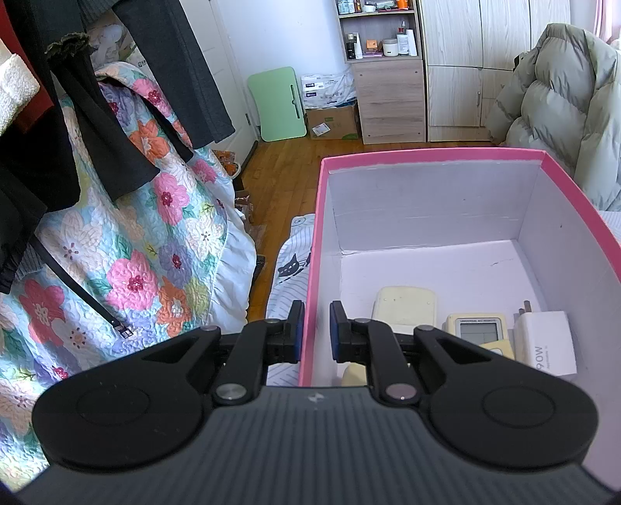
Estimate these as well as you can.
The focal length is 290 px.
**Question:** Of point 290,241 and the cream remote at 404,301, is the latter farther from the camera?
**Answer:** No.

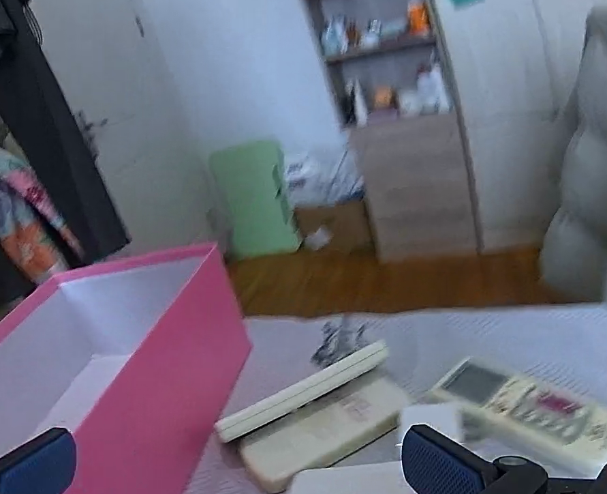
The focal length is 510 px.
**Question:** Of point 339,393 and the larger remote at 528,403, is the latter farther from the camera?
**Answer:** No.

